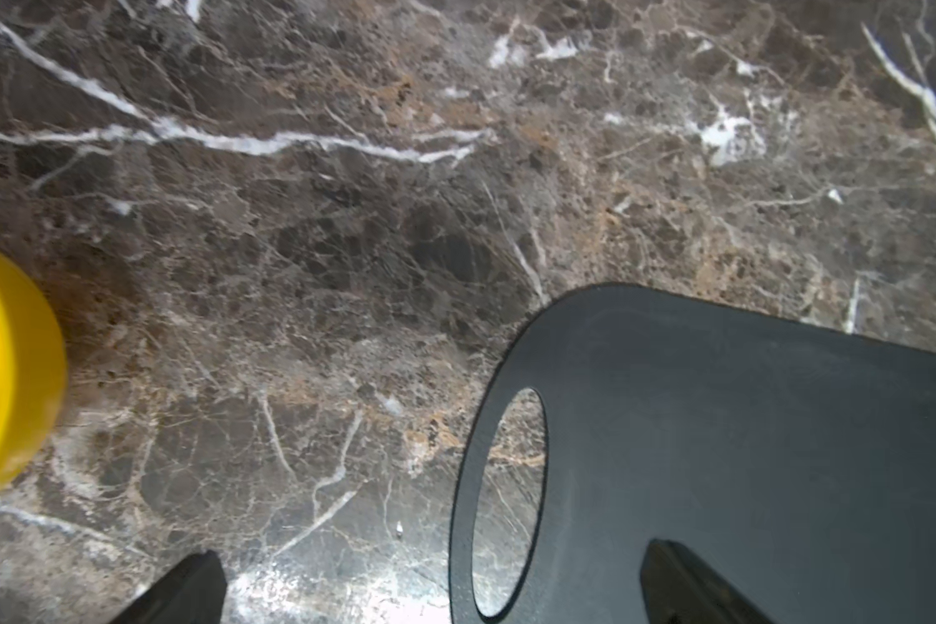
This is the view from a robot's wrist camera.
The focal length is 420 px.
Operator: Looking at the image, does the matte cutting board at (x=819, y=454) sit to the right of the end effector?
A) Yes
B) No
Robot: A
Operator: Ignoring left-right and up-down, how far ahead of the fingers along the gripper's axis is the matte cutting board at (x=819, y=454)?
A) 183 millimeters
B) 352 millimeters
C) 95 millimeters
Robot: C
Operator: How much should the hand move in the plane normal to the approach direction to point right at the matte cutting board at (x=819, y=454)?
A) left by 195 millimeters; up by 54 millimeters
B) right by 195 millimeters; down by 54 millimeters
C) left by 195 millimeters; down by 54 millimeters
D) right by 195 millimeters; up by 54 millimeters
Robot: B
